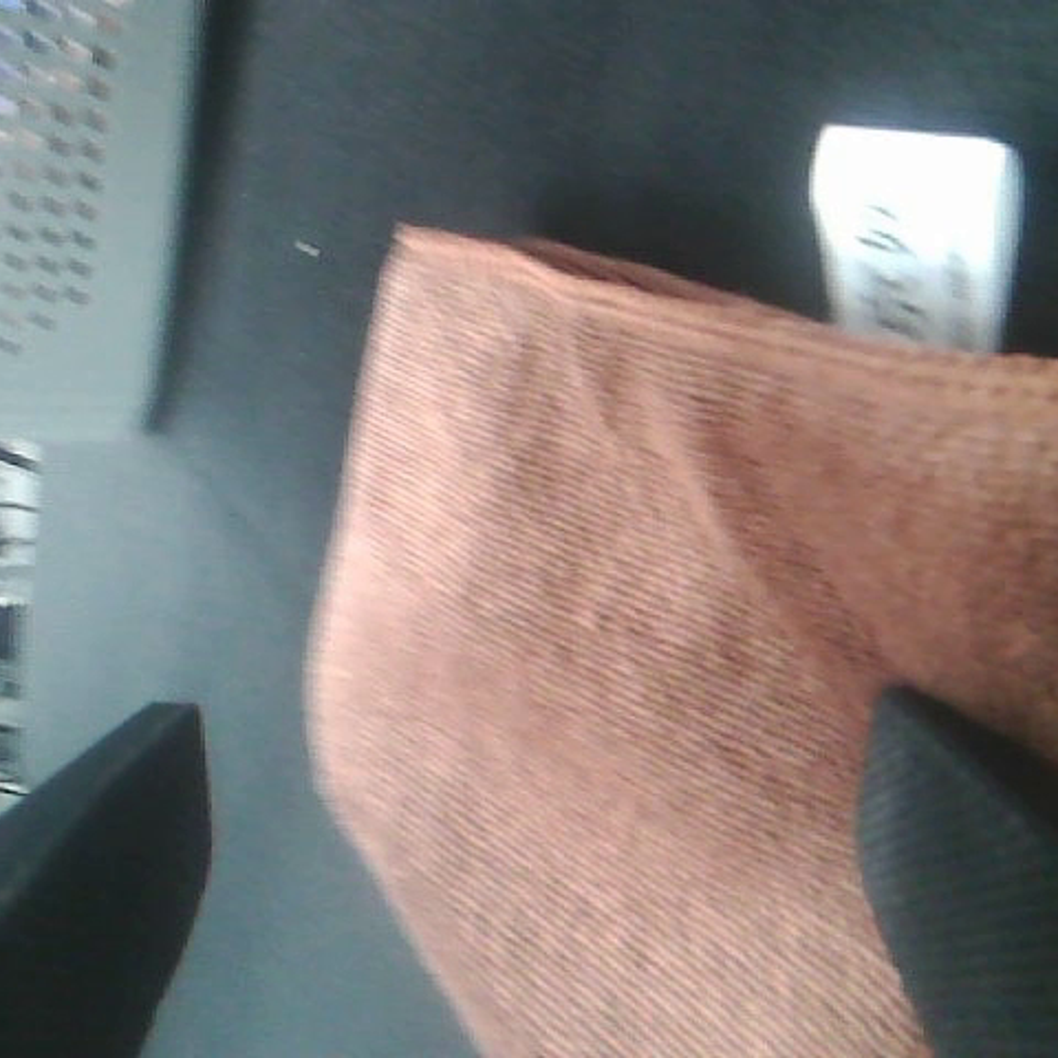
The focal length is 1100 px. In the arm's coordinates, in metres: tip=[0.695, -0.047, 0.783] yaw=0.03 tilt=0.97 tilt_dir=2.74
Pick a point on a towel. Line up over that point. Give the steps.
Towel: pixel (684, 664)
Where the gripper would land: (716, 739)
Offset right in the picture ~ -0.006 m
Offset up in the picture ~ 0.008 m
Picture right, in the arm's axes = (cos(yaw), sin(yaw)) = (cos(0.03), sin(0.03)) = (1.000, 0.030)
Picture up, in the arm's axes = (-sin(yaw), cos(yaw)) = (-0.030, 1.000)
Move = offset right * picture right + offset up * picture up = -0.006 * (1.000, 0.030) + 0.008 * (-0.030, 1.000) = (-0.006, 0.008) m
Target = tip + move = (0.695, -0.047) + (-0.006, 0.008) = (0.689, -0.039) m
Length of the move = sqrt((-0.006)**2 + 0.008**2) = 0.010 m
Already lined up (within 0.02 m)? 0.010 < 0.02, so yes
